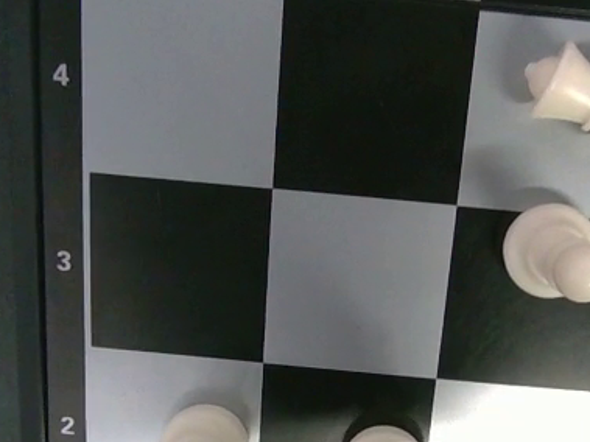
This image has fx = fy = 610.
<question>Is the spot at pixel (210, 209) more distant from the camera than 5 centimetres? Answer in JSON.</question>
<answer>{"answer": true}</answer>
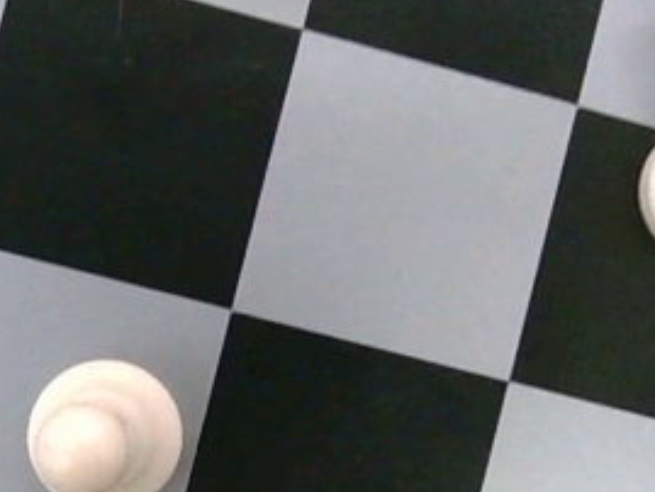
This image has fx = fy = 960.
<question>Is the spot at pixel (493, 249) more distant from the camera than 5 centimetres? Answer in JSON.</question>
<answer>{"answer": true}</answer>
